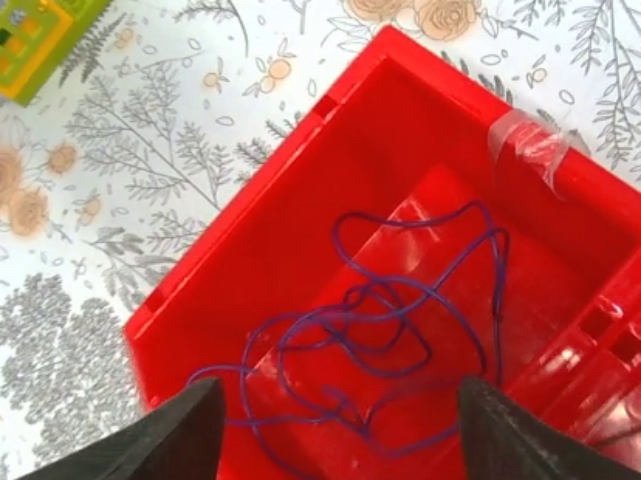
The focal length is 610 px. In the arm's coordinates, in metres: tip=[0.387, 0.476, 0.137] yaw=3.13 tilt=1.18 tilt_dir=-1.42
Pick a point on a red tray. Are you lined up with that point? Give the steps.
Red tray: at (361, 135)
Going straight down, the gripper lands at: (438, 427)
Offset right in the picture ≈ -0.009 m
Offset up in the picture ≈ 0.097 m
Picture right, in the arm's axes = (cos(yaw), sin(yaw)) = (cos(3.13), sin(3.13)) = (-1.000, 0.012)
Picture up, in the arm's axes = (-sin(yaw), cos(yaw)) = (-0.012, -1.000)
Move = offset right × picture right + offset up × picture up = -0.009 × (-1.000, 0.012) + 0.097 × (-0.012, -1.000) = (0.008, -0.097) m
New position = tip + move = (0.387, 0.476) + (0.008, -0.097) = (0.395, 0.379) m
Distance to move = √(0.008² + (-0.097)²) = 0.097 m
Lined up (within 0.02 m)? 0.097 ≥ 0.02, so no
